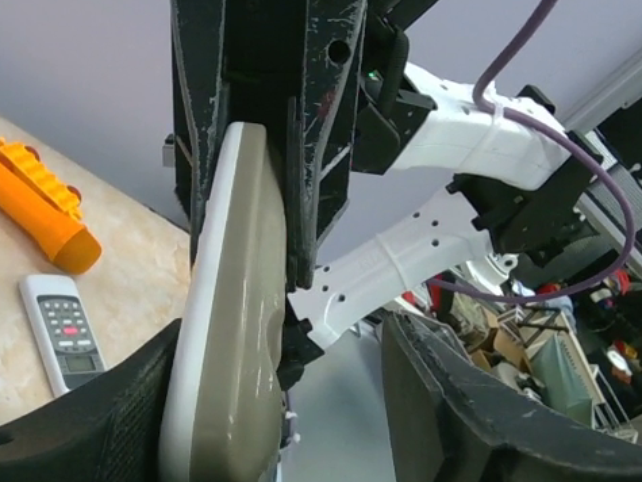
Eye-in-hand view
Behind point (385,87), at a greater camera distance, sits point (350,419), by 0.460 metres.
